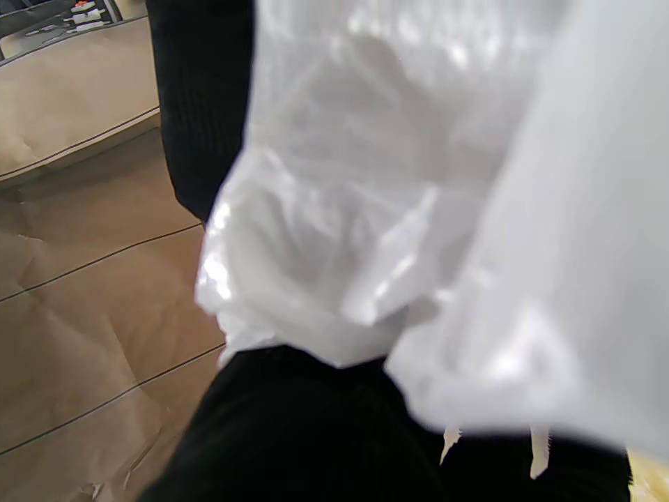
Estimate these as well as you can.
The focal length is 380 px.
Is it the surface at <17, 106> or the surface at <35, 269> that's farther from the camera? the surface at <17, 106>
How far apart, point to point, are the surface at <72, 307> and the surface at <93, 256> (cm)? approx. 8.7cm
Looking at this photo, is the surface at <99, 75> or the surface at <93, 256> farther from where the picture was taken? the surface at <99, 75>
Compute the depth of the surface at <61, 173> in camera coordinates. In cm, please. approx. 72.4cm
